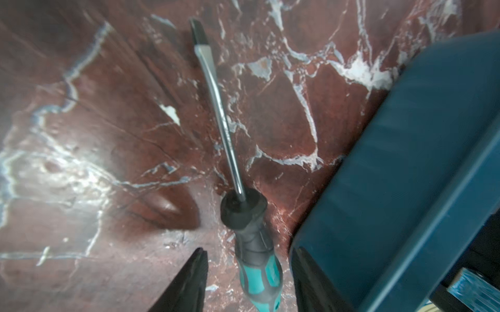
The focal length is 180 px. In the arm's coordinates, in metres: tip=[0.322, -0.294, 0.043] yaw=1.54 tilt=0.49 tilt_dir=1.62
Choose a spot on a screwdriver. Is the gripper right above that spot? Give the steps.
Screwdriver: at (243, 204)
Where the gripper would land: (246, 247)
Gap right in the picture: about 0.002 m
Gap up in the picture: about 0.024 m
Picture right, in the arm's axes = (cos(yaw), sin(yaw)) = (cos(1.54), sin(1.54)) = (0.031, 1.000)
Picture up, in the arm's axes = (-sin(yaw), cos(yaw)) = (-1.000, 0.031)
Move = gap right * picture right + gap up * picture up = 0.002 * (0.031, 1.000) + 0.024 * (-1.000, 0.031) = (-0.024, 0.003) m
New position = tip + move = (0.322, -0.294) + (-0.024, 0.003) = (0.298, -0.291) m
Length of the move = sqrt((-0.024)^2 + 0.003^2) = 0.024 m
Lined up (within 0.02 m)? 0.024 >= 0.02, so no
